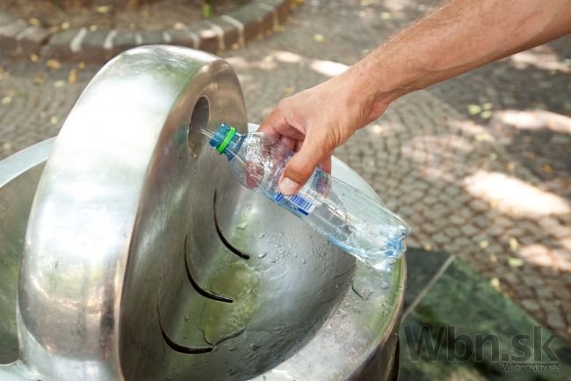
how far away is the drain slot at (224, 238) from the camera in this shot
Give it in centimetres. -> 82.9 cm
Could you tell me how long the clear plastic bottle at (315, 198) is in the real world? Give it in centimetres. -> 22.6 cm
